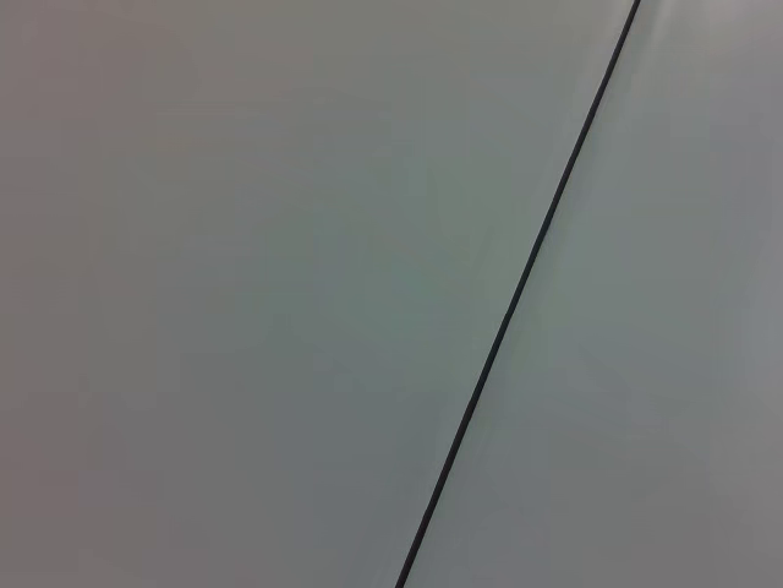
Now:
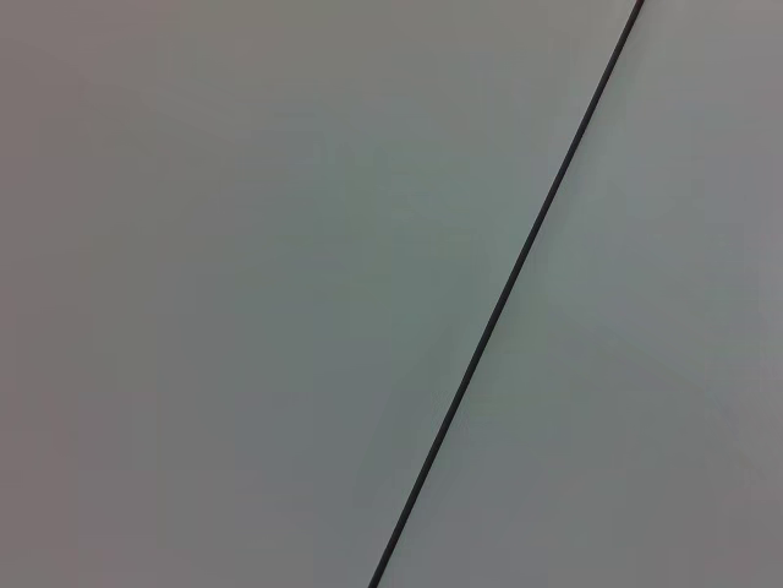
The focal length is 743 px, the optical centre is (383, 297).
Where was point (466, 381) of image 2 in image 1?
[439, 489]
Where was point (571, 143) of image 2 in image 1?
[531, 251]
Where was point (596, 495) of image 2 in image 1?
out of view
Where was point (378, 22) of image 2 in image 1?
[344, 142]
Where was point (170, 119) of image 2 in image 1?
[144, 238]
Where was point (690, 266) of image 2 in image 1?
[649, 368]
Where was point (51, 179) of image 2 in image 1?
[25, 301]
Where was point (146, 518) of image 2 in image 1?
out of view
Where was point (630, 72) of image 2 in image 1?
[583, 183]
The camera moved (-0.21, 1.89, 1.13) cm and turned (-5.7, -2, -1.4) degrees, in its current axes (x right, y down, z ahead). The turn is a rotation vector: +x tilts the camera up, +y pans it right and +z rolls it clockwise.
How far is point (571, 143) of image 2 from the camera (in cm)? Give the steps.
Match in image 1: (531, 251)
Lens distortion: small
Corrected for the turn = (531, 251) rotated by (5.7, 2, 1.4) degrees = (562, 179)
Shift in y = 179 − 143 = 36 px
Pixels from centre = 179 − 297 = -118 px
Depth = (focal length × move down − pixels from centre × move ahead) / shift = (743 × 1.89 − (-118) × 1.13) / 36 = (1404.27 − (-133.34)) / 36 = 1537.61 / 36 = 42.7 cm
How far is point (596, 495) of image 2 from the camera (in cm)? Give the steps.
Match in image 1: out of view, so can't triangulate
Estimated depth ≈ 37.2 cm
